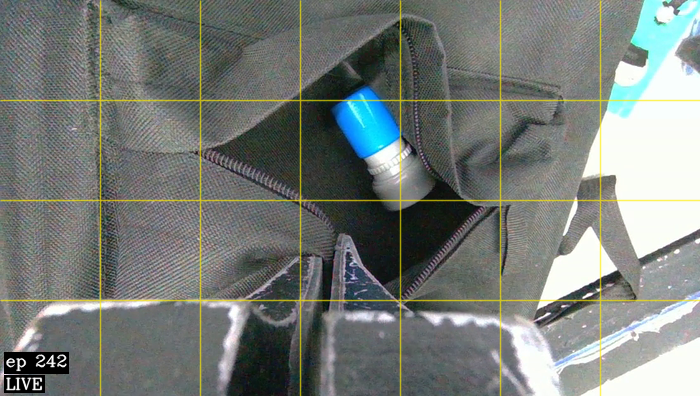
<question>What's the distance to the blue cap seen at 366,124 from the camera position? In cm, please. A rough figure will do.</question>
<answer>Approx. 18 centimetres.</answer>
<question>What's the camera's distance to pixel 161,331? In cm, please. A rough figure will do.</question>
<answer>Approx. 3 centimetres.</answer>
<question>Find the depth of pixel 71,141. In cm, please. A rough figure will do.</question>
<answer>Approx. 14 centimetres.</answer>
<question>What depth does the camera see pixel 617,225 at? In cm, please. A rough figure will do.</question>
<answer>Approx. 28 centimetres.</answer>
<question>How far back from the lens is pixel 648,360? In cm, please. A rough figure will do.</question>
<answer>Approx. 34 centimetres.</answer>
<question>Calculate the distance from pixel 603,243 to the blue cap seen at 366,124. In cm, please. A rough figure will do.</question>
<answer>Approx. 24 centimetres.</answer>
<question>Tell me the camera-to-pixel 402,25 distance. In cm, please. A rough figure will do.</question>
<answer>Approx. 14 centimetres.</answer>
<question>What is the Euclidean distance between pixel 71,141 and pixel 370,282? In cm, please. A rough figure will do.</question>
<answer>Approx. 13 centimetres.</answer>
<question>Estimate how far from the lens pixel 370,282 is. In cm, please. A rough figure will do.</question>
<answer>Approx. 9 centimetres.</answer>
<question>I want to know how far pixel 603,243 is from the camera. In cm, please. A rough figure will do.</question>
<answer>Approx. 29 centimetres.</answer>
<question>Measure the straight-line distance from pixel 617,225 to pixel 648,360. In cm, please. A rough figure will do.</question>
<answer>Approx. 17 centimetres.</answer>
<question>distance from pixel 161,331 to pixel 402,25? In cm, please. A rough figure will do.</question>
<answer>Approx. 14 centimetres.</answer>
